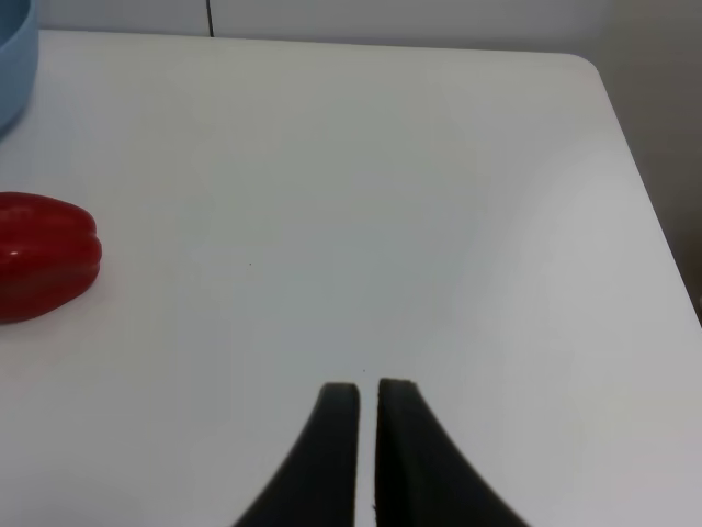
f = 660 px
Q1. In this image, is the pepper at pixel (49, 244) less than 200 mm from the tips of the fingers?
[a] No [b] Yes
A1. a

